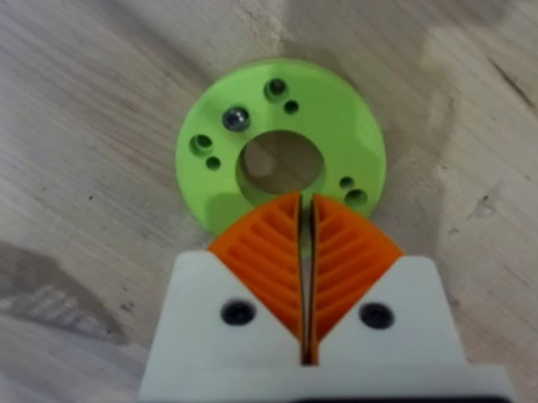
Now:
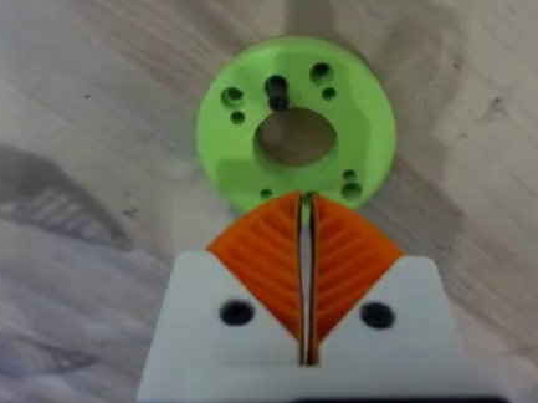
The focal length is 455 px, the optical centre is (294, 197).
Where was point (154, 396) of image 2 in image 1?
on the gripper
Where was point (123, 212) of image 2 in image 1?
[120, 306]
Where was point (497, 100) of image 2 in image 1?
[485, 197]
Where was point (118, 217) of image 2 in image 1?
[115, 311]
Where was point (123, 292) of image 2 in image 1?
[117, 386]
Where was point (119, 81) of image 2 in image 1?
[122, 184]
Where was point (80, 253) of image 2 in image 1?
[75, 346]
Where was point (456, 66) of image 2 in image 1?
[444, 168]
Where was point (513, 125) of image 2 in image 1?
[503, 220]
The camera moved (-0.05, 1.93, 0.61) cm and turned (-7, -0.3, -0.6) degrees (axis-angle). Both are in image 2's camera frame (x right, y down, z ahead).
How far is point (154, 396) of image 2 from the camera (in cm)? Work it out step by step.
Same point in image 1: it moves with the camera, so can't triangulate
Depth by eye ≈ 11.1 cm
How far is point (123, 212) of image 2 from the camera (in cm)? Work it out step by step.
Same point in image 1: (120, 306)
Lens distortion: small
Corrected for the turn = (120, 306) rotated by (7, 0.3, 0.6) degrees = (126, 247)
Shift in y = 247 - 212 = 35 px
Pixels from centre = 247 - 197 = 50 px
Depth = (focal length * move down - pixels from centre * move ahead) / shift = (455 * 1.93 - 50 * 0.61) / 35 = (878.15 - 30.5) / 35 = 847.65 / 35 = 24.2 cm
